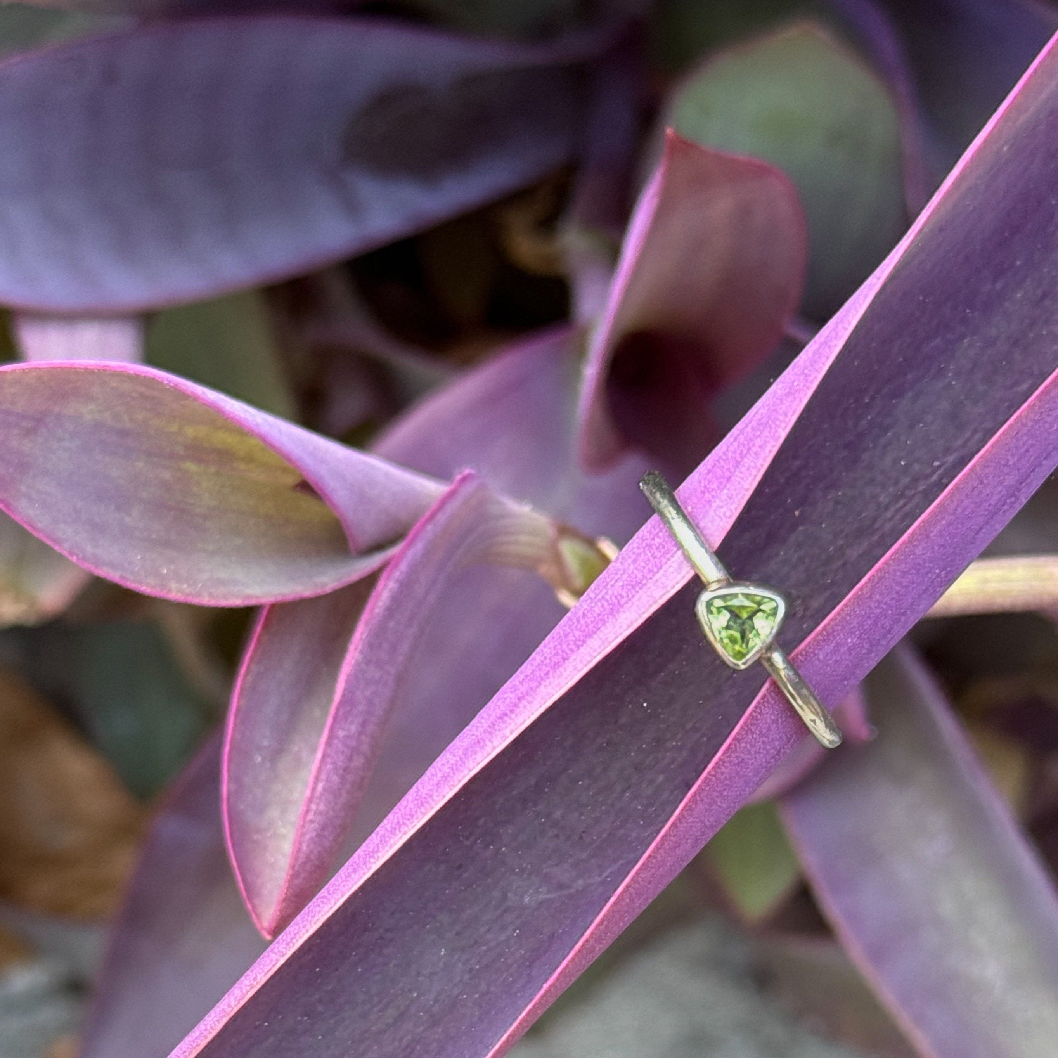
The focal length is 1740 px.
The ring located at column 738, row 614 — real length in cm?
Roughly 2.1 centimetres.
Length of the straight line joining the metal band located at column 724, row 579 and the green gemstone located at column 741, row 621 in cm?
Roughly 0.3 centimetres.
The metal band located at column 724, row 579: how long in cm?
Roughly 2.1 centimetres.
